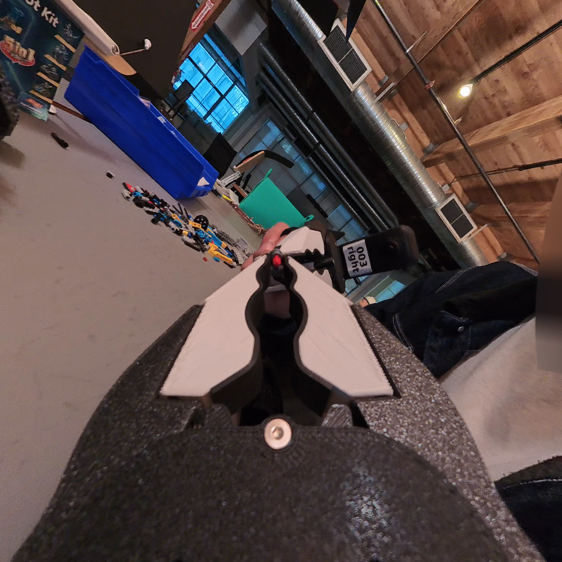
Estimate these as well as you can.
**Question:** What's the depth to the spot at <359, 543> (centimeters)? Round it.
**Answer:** Approx. 4 centimeters.

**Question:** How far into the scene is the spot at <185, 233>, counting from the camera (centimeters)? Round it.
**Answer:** Approx. 41 centimeters.

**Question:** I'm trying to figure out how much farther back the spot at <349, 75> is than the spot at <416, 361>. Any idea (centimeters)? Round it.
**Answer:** Approx. 292 centimeters.

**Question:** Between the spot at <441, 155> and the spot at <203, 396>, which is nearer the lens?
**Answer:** The spot at <203, 396>.

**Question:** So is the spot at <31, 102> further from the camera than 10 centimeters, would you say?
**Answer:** Yes.

